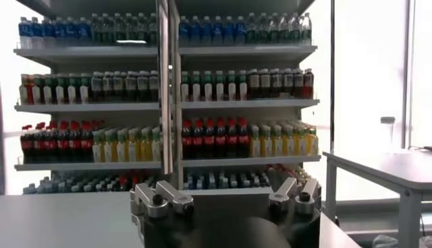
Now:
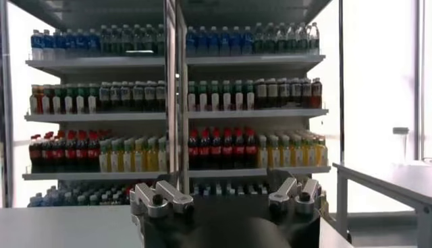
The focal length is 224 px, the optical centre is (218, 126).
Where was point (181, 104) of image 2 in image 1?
[175, 94]
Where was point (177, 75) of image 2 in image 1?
[170, 66]
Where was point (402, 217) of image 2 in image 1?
[390, 204]
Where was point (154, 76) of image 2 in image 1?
[146, 66]
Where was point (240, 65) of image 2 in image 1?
[233, 56]
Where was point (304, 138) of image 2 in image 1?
[296, 128]
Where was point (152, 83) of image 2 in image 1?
[145, 73]
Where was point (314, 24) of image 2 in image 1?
[307, 15]
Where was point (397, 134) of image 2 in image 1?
[384, 123]
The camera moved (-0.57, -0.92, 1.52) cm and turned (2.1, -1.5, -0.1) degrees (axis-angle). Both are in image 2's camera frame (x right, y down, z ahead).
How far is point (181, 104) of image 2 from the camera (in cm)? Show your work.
Match in image 1: (175, 94)
Lens distortion: small
Corrected for the turn = (175, 94) rotated by (-2.1, 1.5, 0.1) degrees = (181, 102)
Disparity in y = 102 − 104 = -2 px, too small to triangulate
Depth by eye ≈ 137.2 cm
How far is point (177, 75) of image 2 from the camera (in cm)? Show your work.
Match in image 1: (170, 66)
Lens distortion: small
Corrected for the turn = (170, 66) rotated by (-2.1, 1.5, 0.1) degrees = (177, 75)
Disparity in x = 177 − 177 = 0 px, too small to triangulate
Depth by eye ≈ 132.5 cm
